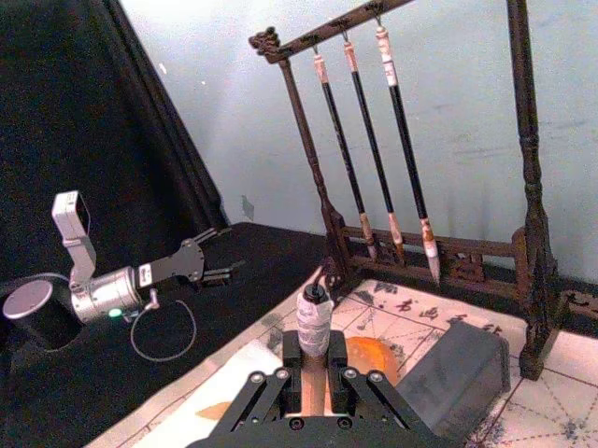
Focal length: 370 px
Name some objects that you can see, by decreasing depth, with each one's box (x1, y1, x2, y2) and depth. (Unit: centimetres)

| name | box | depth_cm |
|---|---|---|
| black curtain | [0, 0, 226, 281] | 92.0 |
| orange round object | [346, 337, 399, 385] | 40.3 |
| wooden brush rack | [249, 0, 568, 380] | 31.7 |
| gray rectangular box | [396, 322, 510, 442] | 27.6 |

